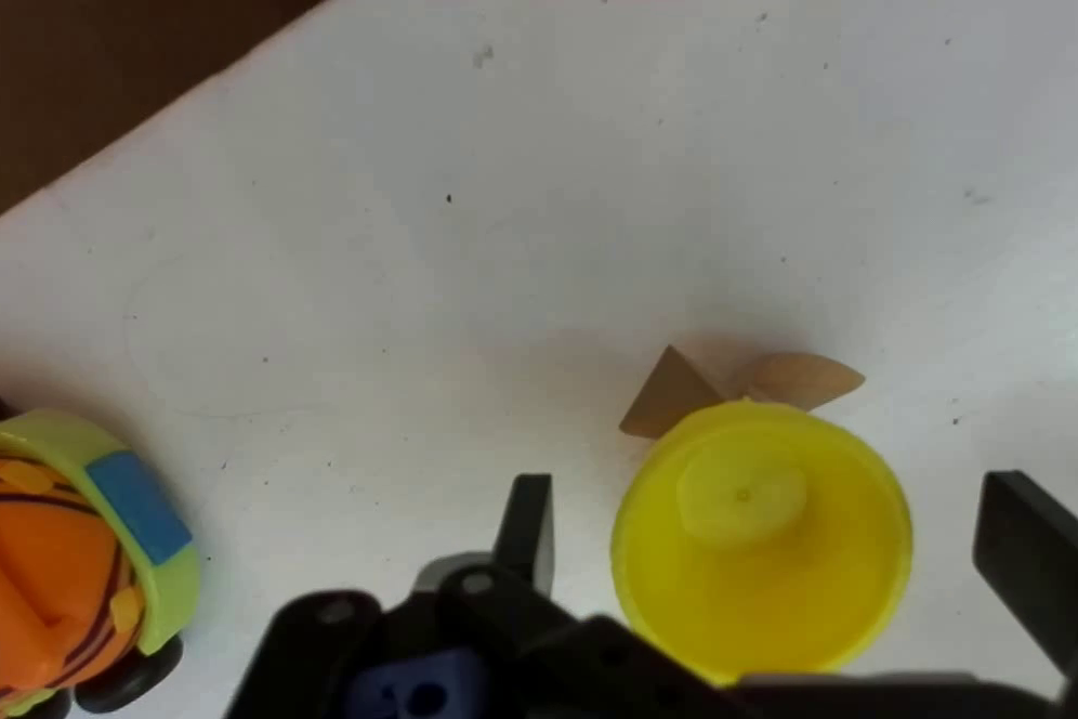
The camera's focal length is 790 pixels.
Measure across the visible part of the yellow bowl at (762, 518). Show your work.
Real size: about 6.0 cm
Opposite edges: (634, 480), (889, 614)
Size in the image = sqrt((889 - 634)^2 + (614 - 480)^2) = 288 px
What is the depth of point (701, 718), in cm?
8.1
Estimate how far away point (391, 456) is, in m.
0.232
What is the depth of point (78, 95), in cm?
107.7
